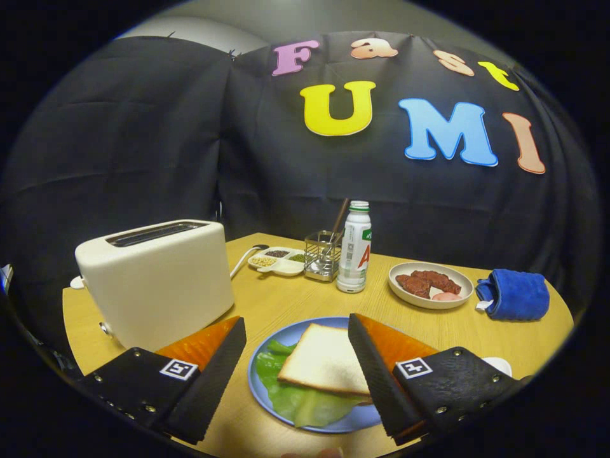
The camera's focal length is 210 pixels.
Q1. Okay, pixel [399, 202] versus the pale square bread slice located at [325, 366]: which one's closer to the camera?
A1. pale square bread slice located at [325, 366]

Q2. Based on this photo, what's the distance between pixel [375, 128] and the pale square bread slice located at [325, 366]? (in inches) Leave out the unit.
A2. 31.5

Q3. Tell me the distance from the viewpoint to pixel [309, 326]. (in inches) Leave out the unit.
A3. 9.5

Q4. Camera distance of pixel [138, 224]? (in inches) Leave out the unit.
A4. 25.6

